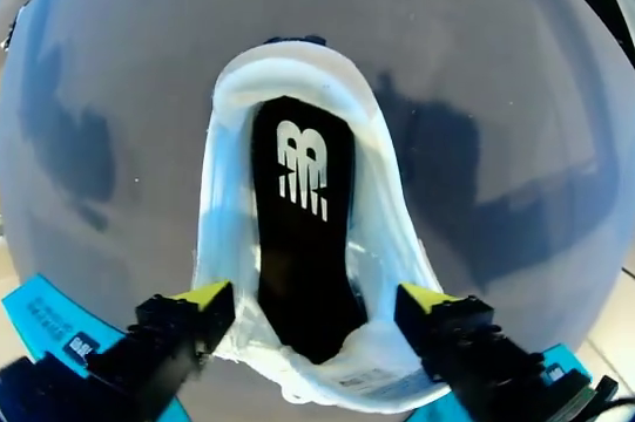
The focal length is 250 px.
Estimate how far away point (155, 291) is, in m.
0.217
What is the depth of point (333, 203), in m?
0.143
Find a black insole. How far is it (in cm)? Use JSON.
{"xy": [303, 144], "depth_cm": 13.7}
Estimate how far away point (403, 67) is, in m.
0.166
